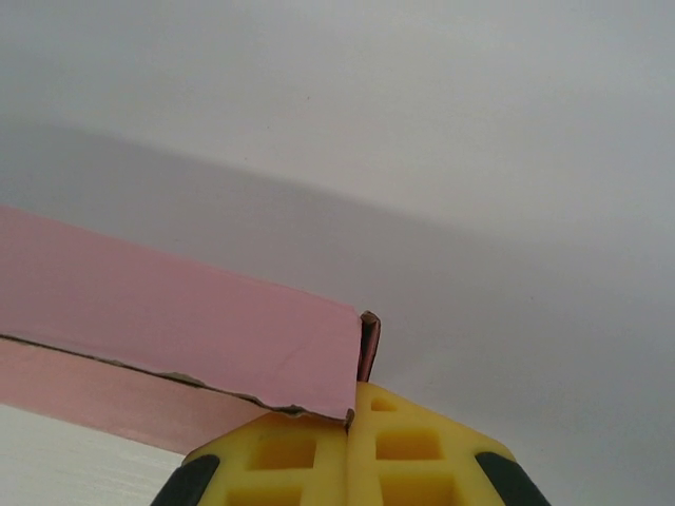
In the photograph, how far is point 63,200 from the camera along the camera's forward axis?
212mm

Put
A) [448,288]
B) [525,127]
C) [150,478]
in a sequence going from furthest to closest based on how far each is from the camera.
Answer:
[525,127]
[448,288]
[150,478]

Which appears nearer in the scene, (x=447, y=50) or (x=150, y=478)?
(x=150, y=478)

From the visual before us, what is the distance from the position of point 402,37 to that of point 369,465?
27.0 cm

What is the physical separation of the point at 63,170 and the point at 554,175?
0.274m

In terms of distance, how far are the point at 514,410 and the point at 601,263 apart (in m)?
0.096

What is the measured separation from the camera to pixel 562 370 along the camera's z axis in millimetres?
201

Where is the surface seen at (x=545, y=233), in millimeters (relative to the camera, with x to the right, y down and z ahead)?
(114, -10, 226)

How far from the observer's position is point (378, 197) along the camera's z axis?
0.741 feet

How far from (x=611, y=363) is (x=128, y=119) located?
28.8cm

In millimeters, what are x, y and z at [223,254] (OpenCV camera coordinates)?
(-59, 1, 209)

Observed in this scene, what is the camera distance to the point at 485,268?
0.216 m

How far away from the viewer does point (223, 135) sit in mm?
232

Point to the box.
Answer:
(157, 306)

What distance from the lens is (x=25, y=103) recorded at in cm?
23.0

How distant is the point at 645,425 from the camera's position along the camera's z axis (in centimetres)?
19.5

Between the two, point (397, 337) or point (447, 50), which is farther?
point (447, 50)

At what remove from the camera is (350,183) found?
0.746 ft
